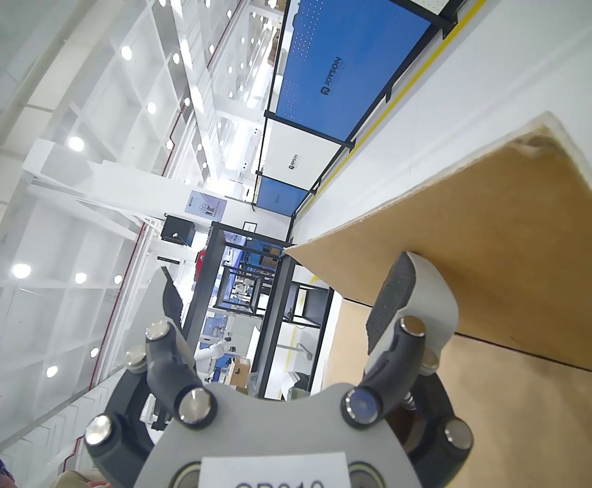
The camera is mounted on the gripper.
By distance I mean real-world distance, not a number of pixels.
est. distance the spot at <324, 123> to the spot at <469, 55> - 1.7 m
depth reading for the spot at <324, 123> - 2.7 m
line length the spot at <452, 83> to the spot at <62, 302> - 5.8 m
the spot at <452, 83> camera distance - 1.4 m
the spot at <375, 118> to the spot at <75, 204> straight line - 4.7 m
